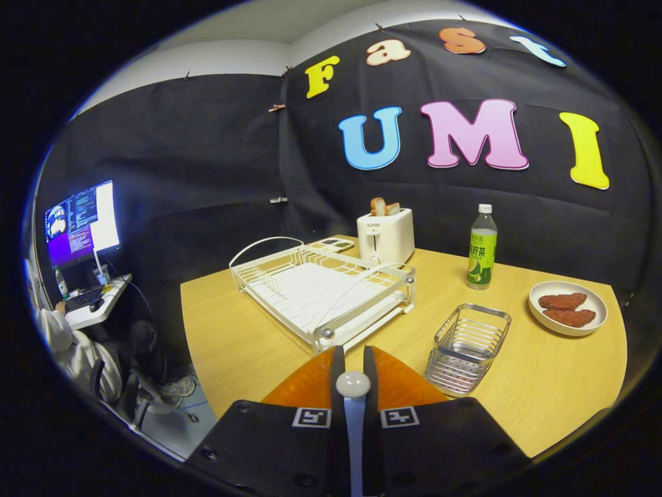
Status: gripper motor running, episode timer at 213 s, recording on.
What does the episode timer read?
213 s
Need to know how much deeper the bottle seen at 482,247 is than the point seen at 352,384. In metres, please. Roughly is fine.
The gap is 0.30m.
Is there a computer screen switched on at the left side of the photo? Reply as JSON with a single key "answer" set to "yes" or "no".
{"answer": "yes"}
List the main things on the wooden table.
dish rack, toaster, bottle, metal wire basket, dish of reddish-brown food
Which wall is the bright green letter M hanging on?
The letter M is pinkish purple, not green, and it hangs on the black backdrop behind the table.
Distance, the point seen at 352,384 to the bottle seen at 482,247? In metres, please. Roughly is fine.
The distance is about 0.44m.
